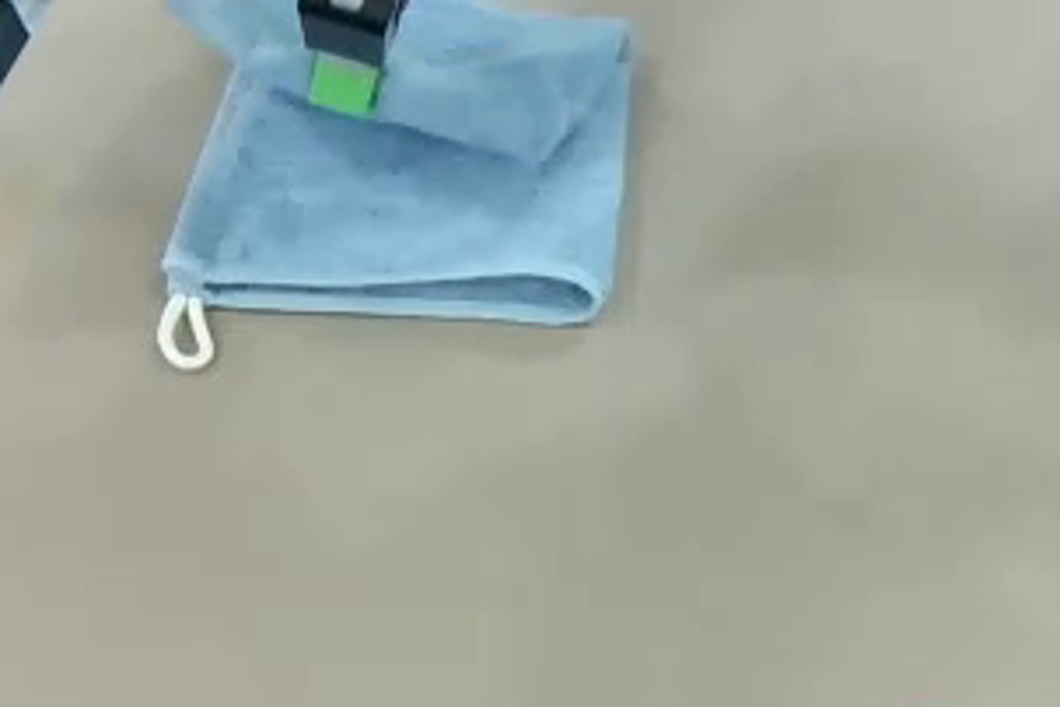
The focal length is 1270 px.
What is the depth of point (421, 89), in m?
0.526
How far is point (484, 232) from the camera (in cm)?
49.6
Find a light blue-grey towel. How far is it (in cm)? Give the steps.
Position in the image: (467, 201)
Edges: (217, 110), (625, 132)
Apparent span = √((625 − 217)² + (132 − 110)²) = 409 px
Actual span ≈ 17.7 cm
Depth = focal length × actual span / apparent span = 1270 × 17.7 / 409 = 55.0 cm
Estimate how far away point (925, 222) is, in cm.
51.2
